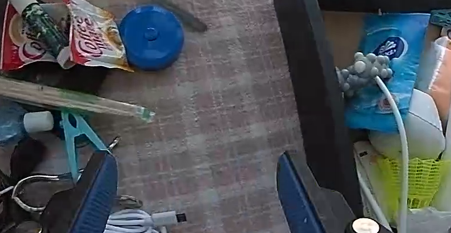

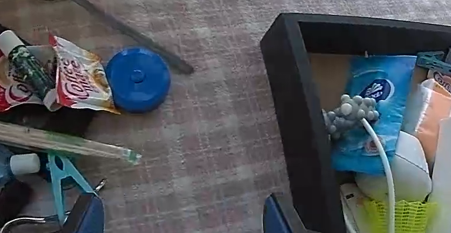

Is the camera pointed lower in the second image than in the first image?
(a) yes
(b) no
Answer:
(b)
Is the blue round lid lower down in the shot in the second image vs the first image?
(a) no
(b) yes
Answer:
(b)
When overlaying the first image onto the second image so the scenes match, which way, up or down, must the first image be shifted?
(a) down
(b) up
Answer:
(a)
